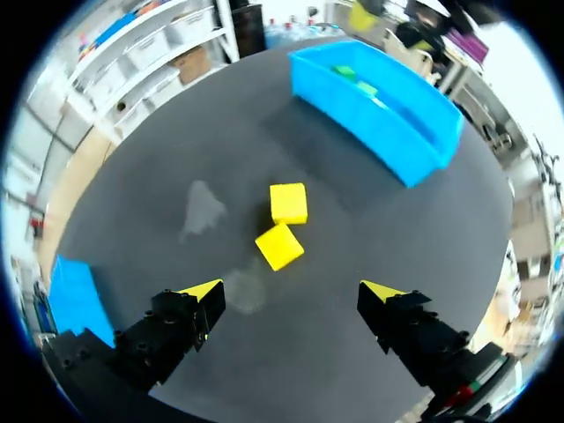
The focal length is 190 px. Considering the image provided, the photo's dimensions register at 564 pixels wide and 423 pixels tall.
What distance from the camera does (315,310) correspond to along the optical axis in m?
0.167

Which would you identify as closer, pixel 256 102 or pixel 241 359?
pixel 241 359

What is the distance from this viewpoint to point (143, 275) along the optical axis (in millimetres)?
168

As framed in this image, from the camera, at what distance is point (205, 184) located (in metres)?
0.201

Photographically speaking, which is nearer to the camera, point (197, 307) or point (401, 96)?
point (197, 307)

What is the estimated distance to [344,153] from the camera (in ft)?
0.707

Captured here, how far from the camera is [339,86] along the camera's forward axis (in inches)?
6.71

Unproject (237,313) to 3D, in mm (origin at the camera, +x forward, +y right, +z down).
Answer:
(164, -54, 99)

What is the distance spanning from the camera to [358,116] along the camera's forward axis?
0.187 meters

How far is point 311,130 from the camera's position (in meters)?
0.225

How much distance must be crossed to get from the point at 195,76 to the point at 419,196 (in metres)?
1.677

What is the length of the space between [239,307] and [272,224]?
0.093m

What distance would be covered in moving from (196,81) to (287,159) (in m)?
1.517

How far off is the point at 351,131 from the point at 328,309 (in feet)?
0.707

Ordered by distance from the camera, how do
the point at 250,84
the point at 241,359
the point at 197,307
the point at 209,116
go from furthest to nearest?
the point at 250,84
the point at 209,116
the point at 241,359
the point at 197,307

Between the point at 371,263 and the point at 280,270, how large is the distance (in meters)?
0.096

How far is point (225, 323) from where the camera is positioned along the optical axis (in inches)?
6.30

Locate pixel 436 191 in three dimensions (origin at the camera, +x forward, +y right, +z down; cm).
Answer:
(20.7, 21.2, -3.5)

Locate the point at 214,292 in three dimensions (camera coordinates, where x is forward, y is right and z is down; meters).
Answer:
(0.098, -0.046, 0.046)

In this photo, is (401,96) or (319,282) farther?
(401,96)

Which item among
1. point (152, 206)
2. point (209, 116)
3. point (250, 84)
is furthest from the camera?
point (250, 84)

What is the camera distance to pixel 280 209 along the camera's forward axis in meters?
0.163

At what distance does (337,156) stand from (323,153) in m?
0.017
